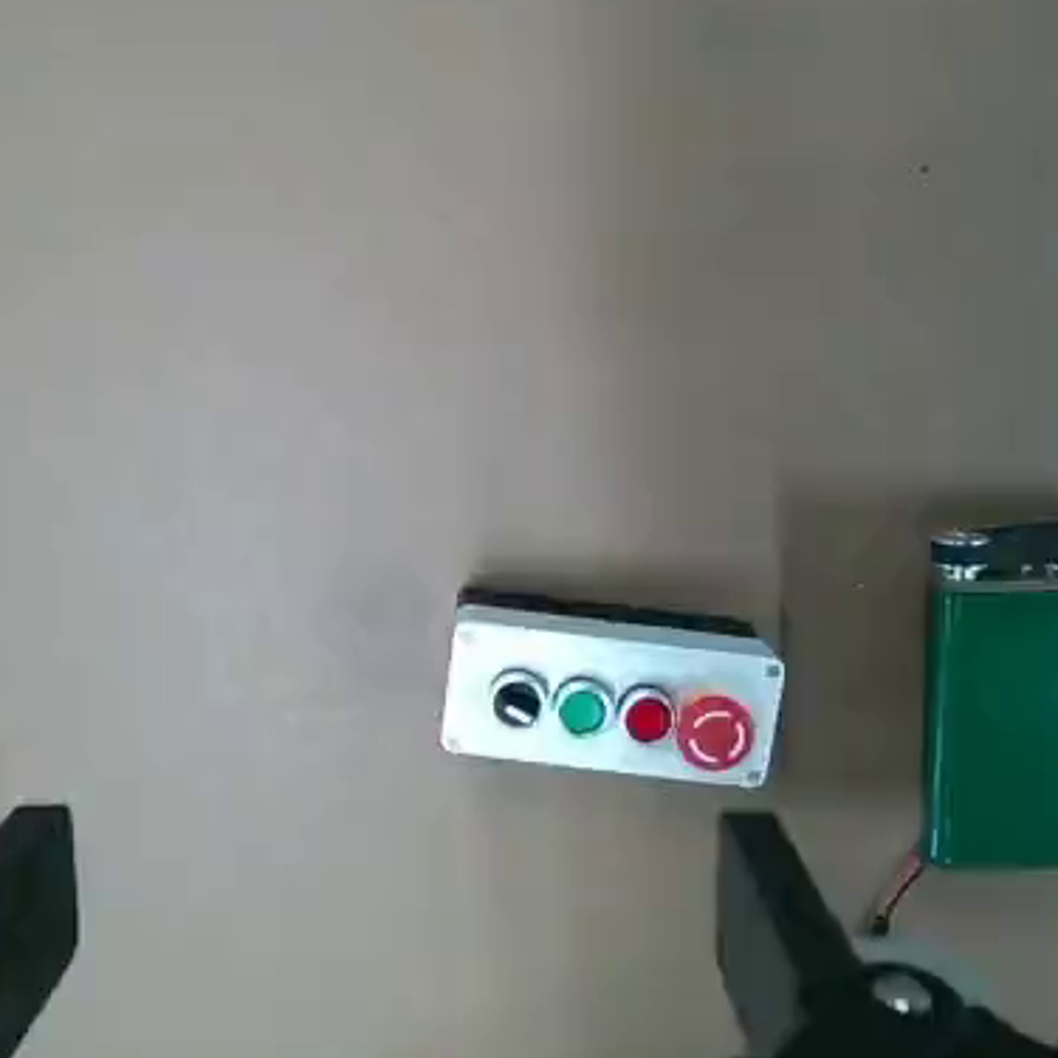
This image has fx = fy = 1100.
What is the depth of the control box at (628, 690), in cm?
56.3
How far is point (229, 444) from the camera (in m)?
0.611
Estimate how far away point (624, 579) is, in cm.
62.1
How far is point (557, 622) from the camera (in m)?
0.578
